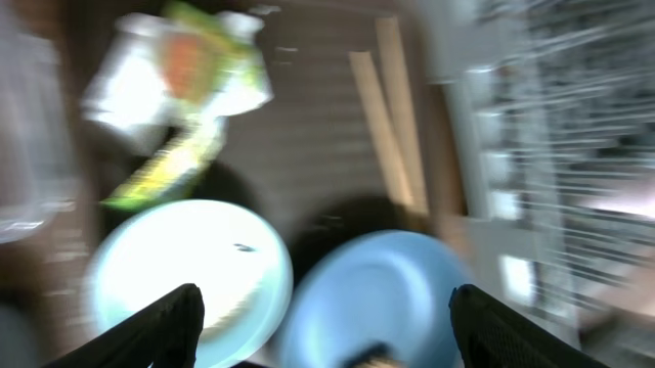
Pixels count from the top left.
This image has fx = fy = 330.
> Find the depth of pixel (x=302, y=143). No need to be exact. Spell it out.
Twelve inches.
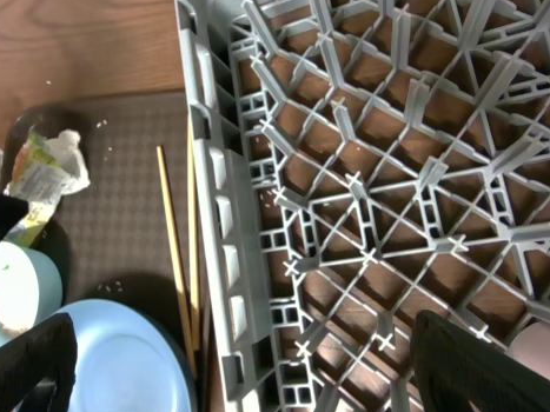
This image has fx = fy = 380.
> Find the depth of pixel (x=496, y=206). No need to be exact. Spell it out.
Twelve inches.
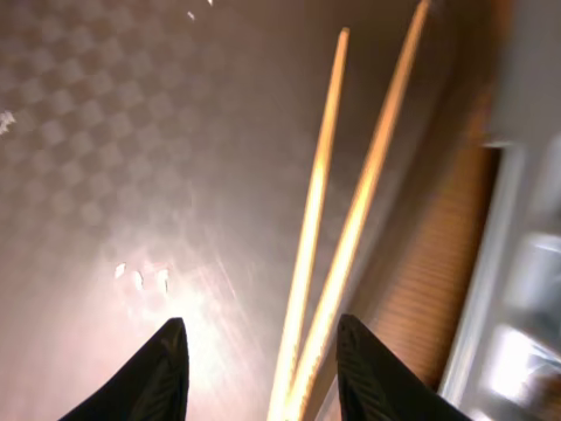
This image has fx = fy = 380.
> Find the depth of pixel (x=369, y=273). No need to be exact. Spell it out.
Eight inches.
